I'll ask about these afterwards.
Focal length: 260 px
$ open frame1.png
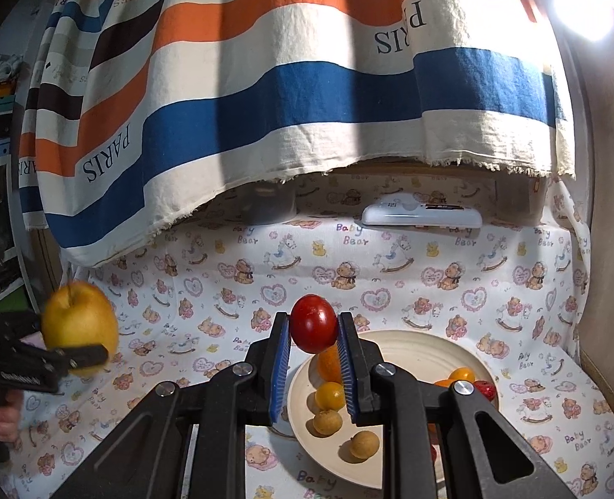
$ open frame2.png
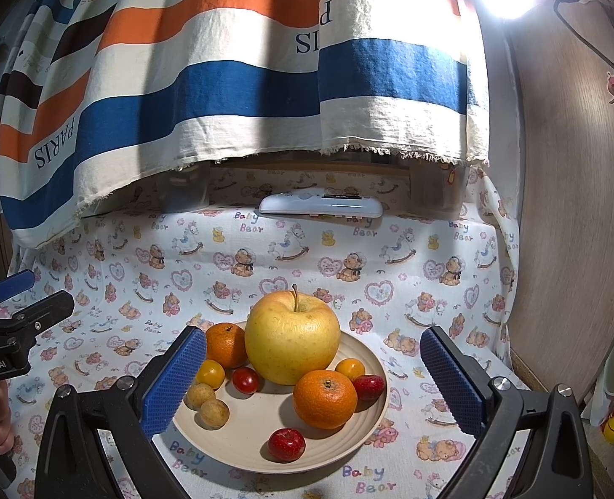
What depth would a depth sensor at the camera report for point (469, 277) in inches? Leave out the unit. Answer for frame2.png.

11.2

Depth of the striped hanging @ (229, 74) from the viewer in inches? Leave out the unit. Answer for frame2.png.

8.6

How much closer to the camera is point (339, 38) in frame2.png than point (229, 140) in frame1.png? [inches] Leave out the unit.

2.6

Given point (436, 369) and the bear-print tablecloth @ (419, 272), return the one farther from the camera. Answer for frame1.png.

bear-print tablecloth @ (419, 272)

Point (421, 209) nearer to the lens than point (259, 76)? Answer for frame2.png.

No.

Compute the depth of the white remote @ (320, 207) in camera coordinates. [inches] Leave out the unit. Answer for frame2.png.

11.1

